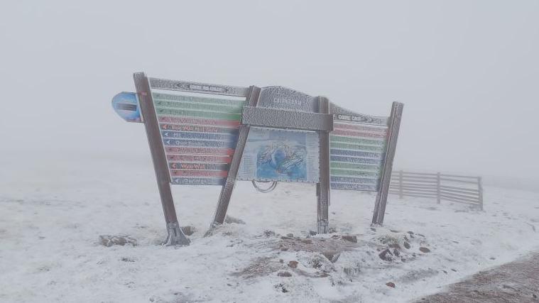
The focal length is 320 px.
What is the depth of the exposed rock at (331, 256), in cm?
506.6
